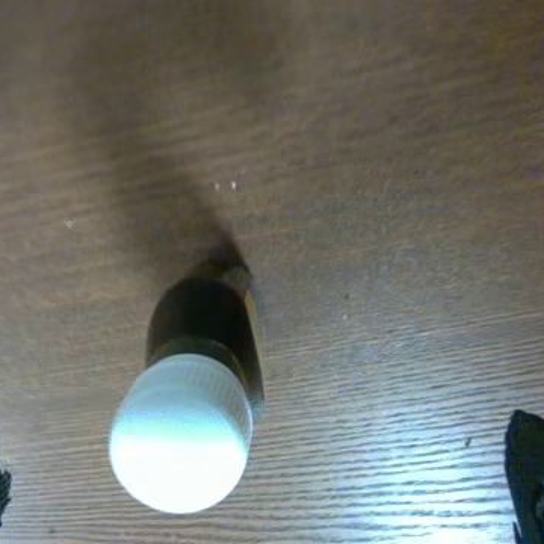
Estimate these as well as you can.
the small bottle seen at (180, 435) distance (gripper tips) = 0.4in.
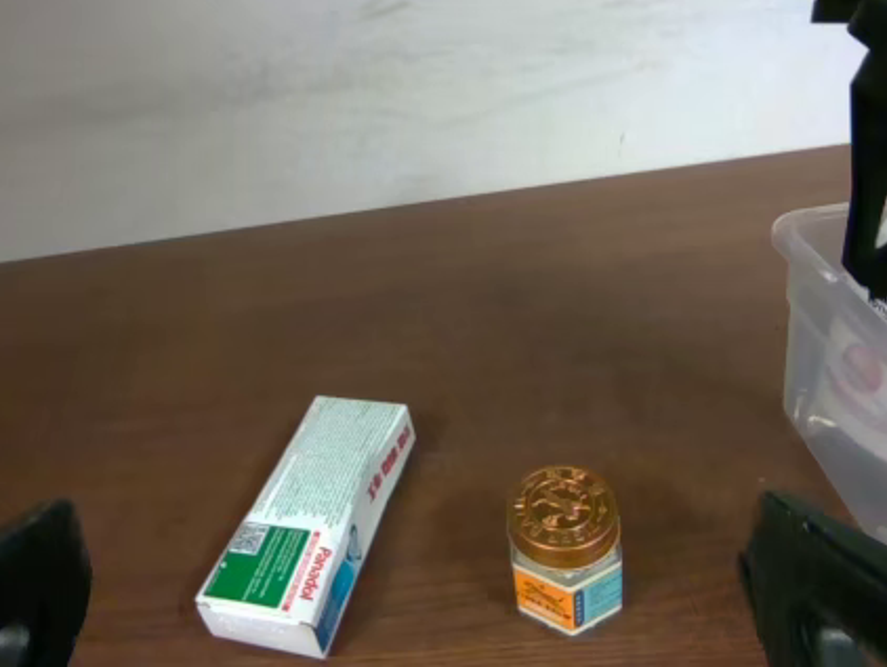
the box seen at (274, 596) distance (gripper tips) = 7.2in.
